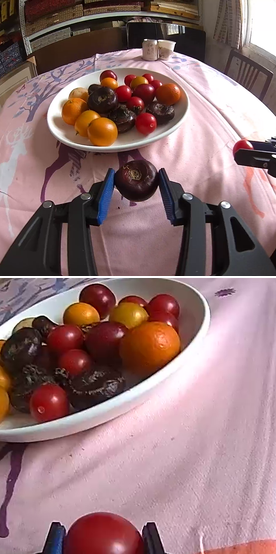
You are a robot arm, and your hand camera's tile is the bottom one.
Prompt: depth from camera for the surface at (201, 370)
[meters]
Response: Roughly 0.247 meters

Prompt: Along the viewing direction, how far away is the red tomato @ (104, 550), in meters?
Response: Roughly 0.106 meters

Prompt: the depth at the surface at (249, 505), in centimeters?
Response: Roughly 15.2 centimeters

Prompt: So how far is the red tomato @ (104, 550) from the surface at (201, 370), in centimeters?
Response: Roughly 17.5 centimeters

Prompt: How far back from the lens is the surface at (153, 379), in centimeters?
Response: Roughly 19.6 centimeters

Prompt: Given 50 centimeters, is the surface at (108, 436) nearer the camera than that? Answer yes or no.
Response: Yes

